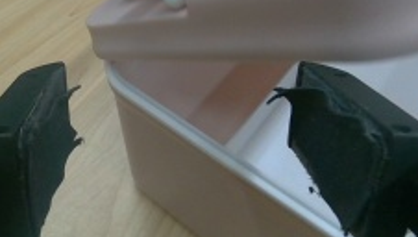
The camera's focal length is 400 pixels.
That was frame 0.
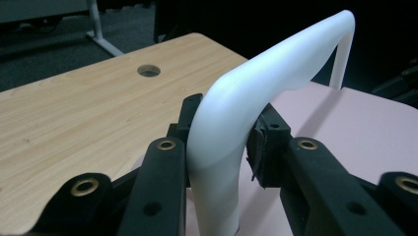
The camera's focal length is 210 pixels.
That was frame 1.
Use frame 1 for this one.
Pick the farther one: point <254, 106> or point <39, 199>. Point <39, 199>
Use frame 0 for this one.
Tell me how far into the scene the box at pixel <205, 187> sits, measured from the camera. Approximately 20.2 centimetres
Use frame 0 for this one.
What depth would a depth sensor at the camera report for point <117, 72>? Approximately 18.8 centimetres
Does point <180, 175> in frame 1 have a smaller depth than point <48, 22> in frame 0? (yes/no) Yes
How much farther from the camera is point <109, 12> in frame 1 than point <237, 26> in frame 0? 202.5 centimetres
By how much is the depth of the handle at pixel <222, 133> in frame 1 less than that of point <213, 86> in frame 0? 13.9 centimetres
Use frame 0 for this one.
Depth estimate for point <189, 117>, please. Approximately 20.7 centimetres
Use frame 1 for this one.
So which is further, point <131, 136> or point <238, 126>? Point <131, 136>
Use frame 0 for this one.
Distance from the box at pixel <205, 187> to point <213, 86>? Approximately 5.5 centimetres
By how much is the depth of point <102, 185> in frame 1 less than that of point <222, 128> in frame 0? 14.6 centimetres
